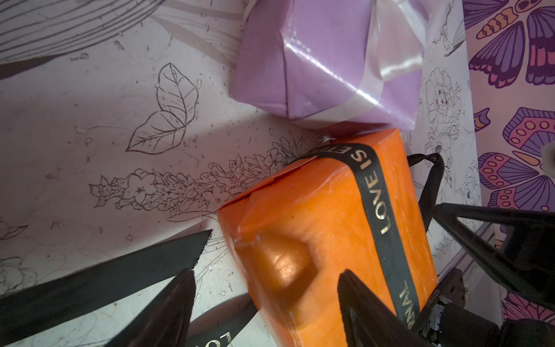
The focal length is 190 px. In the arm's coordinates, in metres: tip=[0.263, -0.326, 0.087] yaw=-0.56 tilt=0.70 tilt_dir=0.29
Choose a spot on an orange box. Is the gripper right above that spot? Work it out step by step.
Orange box: at (295, 227)
Where the gripper would land: (268, 280)
Offset right in the image ≈ 0.013 m
Offset up in the image ≈ 0.023 m
Image right, in the arm's axes = (cos(yaw), sin(yaw)) = (cos(-0.56), sin(-0.56)) = (0.847, -0.531)
Image up, in the arm's axes = (-sin(yaw), cos(yaw)) = (0.531, 0.847)
Move = offset right * image right + offset up * image up = 0.013 * (0.847, -0.531) + 0.023 * (0.531, 0.847) = (0.023, 0.013) m
Goal = tip + move = (0.263, -0.326) + (0.023, 0.013) = (0.286, -0.313) m
Length of the move = sqrt(0.023^2 + 0.013^2) = 0.026 m
Lined up (within 0.02 m)? 0.026 >= 0.02, so no
